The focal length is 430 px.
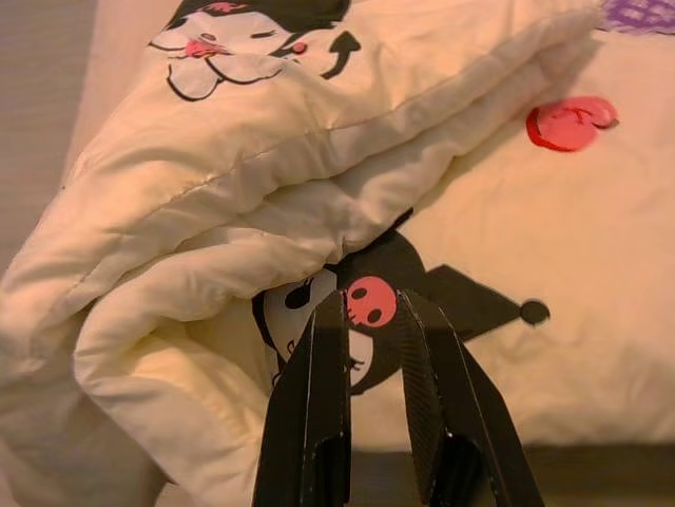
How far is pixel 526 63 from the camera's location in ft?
1.190

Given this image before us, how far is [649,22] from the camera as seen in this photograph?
1.310ft

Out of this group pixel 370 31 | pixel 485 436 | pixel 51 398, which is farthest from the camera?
pixel 370 31

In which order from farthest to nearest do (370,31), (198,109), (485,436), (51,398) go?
(370,31)
(198,109)
(51,398)
(485,436)

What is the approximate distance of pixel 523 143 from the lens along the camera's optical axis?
0.375m

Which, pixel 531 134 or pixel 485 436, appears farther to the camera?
pixel 531 134

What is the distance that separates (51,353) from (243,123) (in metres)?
0.163

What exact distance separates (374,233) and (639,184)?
0.678 ft

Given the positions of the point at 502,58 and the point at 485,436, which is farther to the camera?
the point at 502,58

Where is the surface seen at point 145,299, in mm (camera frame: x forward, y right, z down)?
(225, -100, 25)

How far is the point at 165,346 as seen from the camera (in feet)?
0.762

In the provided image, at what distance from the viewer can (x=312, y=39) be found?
32.8cm

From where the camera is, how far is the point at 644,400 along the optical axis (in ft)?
0.904

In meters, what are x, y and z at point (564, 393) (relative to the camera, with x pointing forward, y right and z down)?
(0.285, 0.150, 0.094)

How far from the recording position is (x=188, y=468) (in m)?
0.211

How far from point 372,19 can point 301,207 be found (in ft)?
0.579

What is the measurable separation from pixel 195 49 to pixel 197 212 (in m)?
0.153

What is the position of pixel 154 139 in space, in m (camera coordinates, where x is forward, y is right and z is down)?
(0.253, -0.107, -0.065)

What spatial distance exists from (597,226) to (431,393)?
30.6 cm

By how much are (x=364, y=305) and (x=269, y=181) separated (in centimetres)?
11.9

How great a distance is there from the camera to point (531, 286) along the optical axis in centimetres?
31.1

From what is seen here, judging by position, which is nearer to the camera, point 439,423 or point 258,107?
point 439,423

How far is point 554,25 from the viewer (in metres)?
0.358
